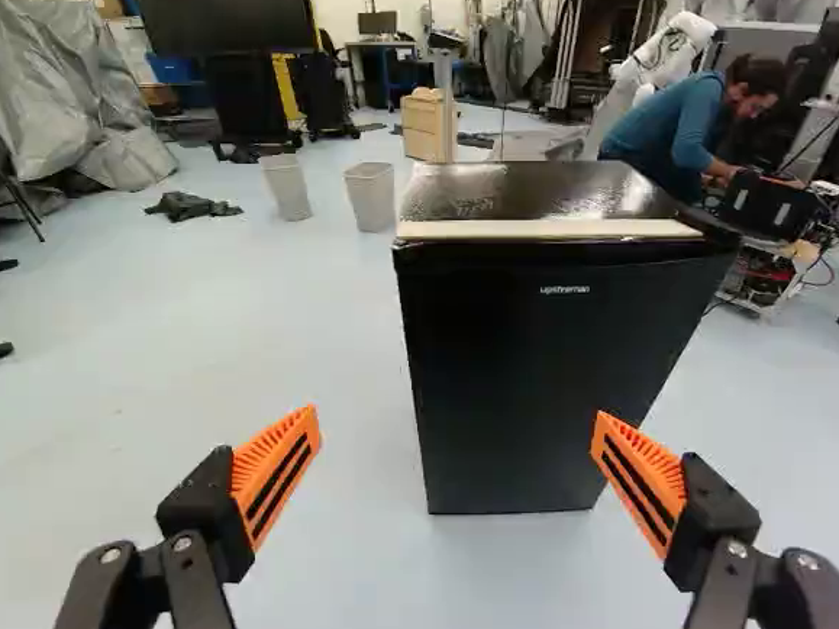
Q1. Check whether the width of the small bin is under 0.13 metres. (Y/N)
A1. N.

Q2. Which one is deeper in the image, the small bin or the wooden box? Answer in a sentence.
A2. For the wooden box versus the small bin, the deeper object is the wooden box.

